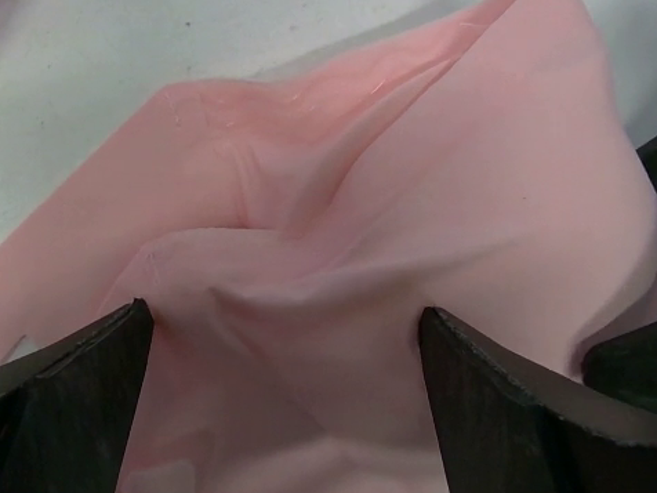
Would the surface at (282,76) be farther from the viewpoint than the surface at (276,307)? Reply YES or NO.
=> YES
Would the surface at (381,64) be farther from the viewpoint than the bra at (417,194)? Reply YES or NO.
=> YES
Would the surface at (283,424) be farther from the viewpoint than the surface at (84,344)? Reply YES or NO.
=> YES
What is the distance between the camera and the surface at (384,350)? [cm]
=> 15.3 centimeters
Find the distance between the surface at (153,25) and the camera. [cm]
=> 16.2 centimeters
